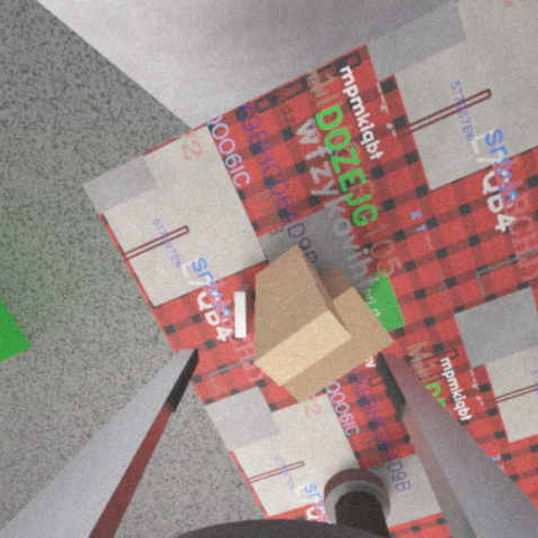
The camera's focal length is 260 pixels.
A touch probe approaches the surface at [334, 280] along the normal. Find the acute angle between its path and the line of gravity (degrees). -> 90
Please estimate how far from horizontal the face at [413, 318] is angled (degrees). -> 0
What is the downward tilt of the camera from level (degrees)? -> 77
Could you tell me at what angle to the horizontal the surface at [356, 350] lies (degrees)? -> 0
